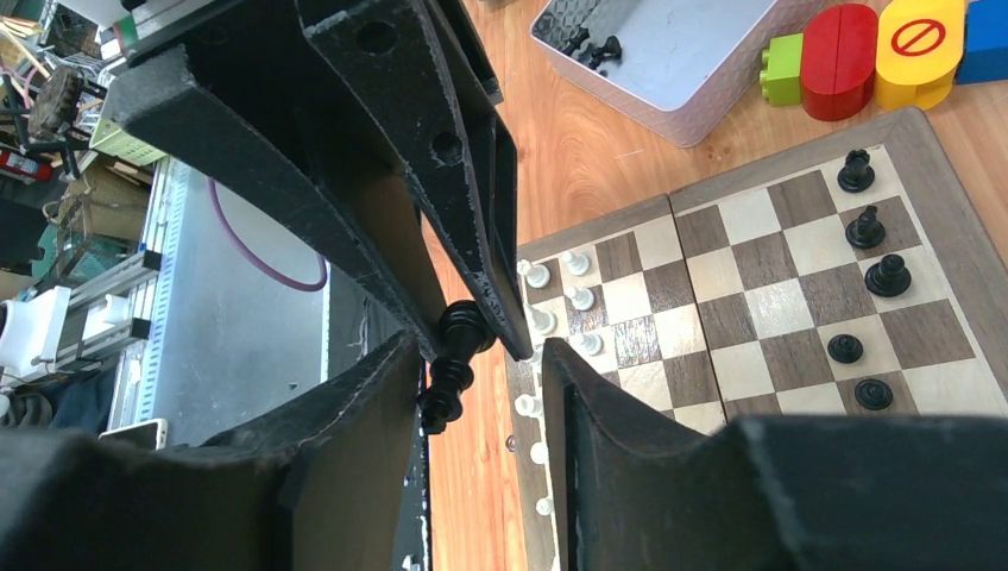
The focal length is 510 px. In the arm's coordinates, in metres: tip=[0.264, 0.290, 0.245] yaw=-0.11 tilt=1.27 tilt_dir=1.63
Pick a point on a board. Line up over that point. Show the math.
Board: at (952, 202)
Spot straight below the gripper: (506, 354)
Error right in the image ~ 0.168 m
Error up in the image ~ 0.096 m
Image right, in the arm's axes = (cos(yaw), sin(yaw)) = (cos(-0.11), sin(-0.11)) = (0.994, -0.110)
Image up, in the arm's axes = (-sin(yaw), cos(yaw)) = (0.110, 0.994)
Move = error right * image right + error up * image up = 0.168 * (0.994, -0.110) + 0.096 * (0.110, 0.994) = (0.178, 0.077) m
New position = tip + move = (0.264, 0.290) + (0.178, 0.077) = (0.442, 0.367) m
Length of the move = sqrt(0.178**2 + 0.077**2) = 0.194 m
Already lined up (within 0.02 m)? 0.194 >= 0.02, so no
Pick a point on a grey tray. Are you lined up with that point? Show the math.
Grey tray: at (666, 58)
Spot straight below the gripper: (506, 354)
Error right in the image ~ 0.036 m
Error up in the image ~ 0.275 m
Image right, in the arm's axes = (cos(yaw), sin(yaw)) = (cos(-0.11), sin(-0.11)) = (0.994, -0.110)
Image up, in the arm's axes = (-sin(yaw), cos(yaw)) = (0.110, 0.994)
Move = error right * image right + error up * image up = 0.036 * (0.994, -0.110) + 0.275 * (0.110, 0.994) = (0.066, 0.269) m
New position = tip + move = (0.264, 0.290) + (0.066, 0.269) = (0.330, 0.559) m
Length of the move = sqrt(0.066**2 + 0.269**2) = 0.277 m
Lined up (within 0.02 m)? 0.277 >= 0.02, so no
